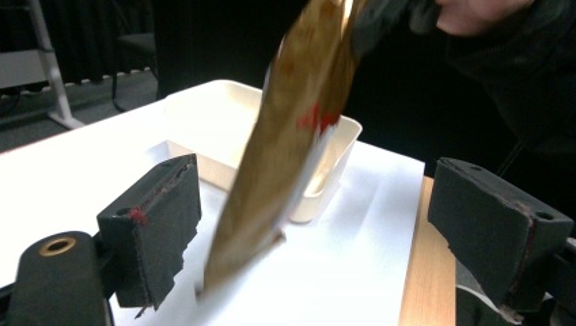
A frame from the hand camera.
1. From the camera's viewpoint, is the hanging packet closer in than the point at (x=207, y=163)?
Yes.
